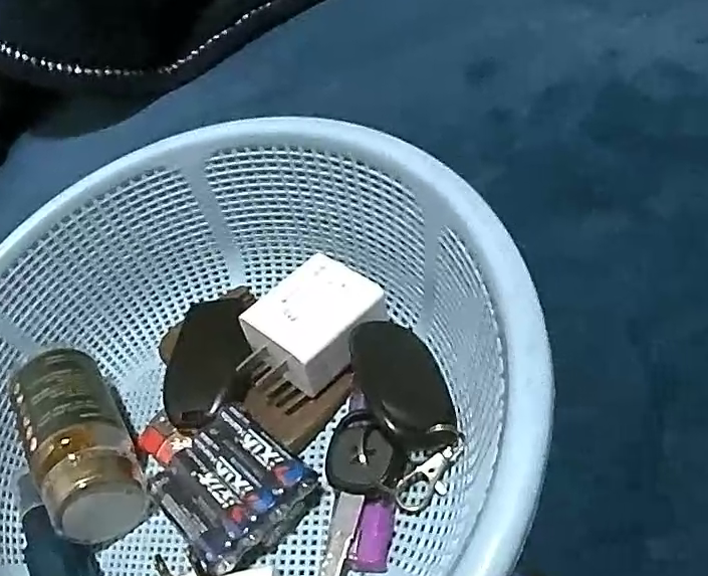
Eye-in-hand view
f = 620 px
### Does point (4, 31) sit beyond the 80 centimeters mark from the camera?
no

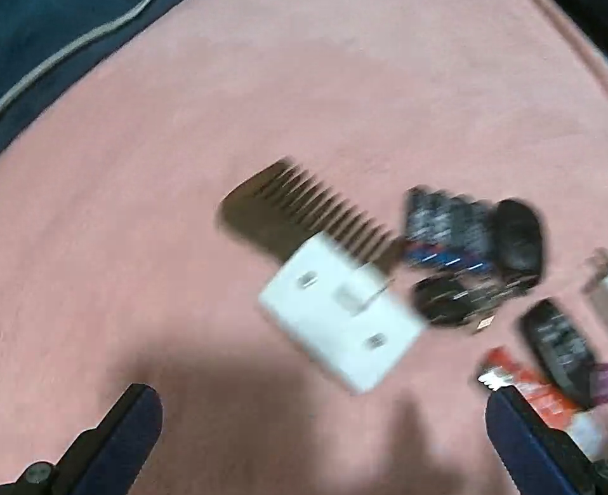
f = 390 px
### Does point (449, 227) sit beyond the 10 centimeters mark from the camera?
yes

